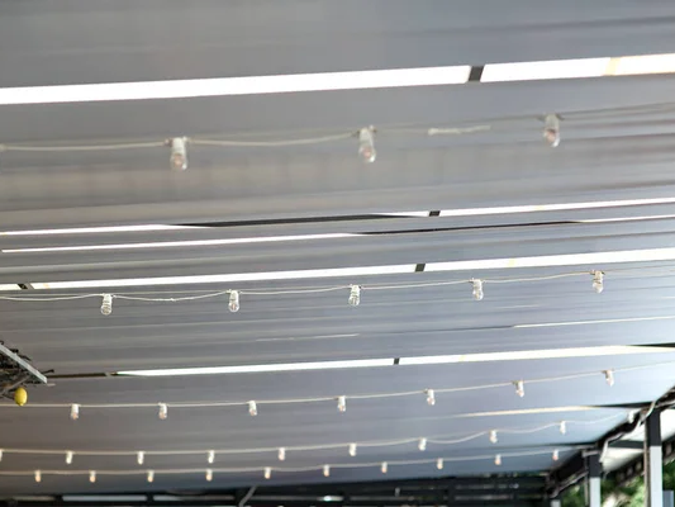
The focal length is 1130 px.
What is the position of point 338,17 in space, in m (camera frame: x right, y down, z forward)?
(0.00, -0.82, 3.90)

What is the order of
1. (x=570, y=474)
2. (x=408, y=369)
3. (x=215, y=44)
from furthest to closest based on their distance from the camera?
(x=570, y=474) → (x=408, y=369) → (x=215, y=44)

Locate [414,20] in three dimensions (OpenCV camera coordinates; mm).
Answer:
(270, -814, 3951)

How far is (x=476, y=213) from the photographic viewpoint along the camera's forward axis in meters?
6.09

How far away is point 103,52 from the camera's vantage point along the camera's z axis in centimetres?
404

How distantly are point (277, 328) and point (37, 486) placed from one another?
8.86 metres

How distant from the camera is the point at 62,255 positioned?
6.25 meters

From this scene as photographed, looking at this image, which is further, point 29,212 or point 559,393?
point 559,393

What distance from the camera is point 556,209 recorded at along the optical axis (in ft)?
20.0

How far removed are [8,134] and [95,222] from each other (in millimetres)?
1028

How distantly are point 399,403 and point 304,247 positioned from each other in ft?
16.0

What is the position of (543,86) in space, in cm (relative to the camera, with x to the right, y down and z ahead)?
(83, -67, 452)

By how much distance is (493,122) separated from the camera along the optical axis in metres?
4.76

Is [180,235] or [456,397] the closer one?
[180,235]

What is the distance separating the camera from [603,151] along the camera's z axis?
520 centimetres

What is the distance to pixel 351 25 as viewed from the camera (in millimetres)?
3958

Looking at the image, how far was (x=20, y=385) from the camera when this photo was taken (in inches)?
293

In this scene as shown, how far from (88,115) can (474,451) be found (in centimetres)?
1073

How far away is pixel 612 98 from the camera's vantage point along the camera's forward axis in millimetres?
4630

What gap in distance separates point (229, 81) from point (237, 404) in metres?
6.46

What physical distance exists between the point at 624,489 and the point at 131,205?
1155 cm

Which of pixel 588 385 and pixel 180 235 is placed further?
pixel 588 385

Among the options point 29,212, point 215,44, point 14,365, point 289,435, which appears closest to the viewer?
point 215,44
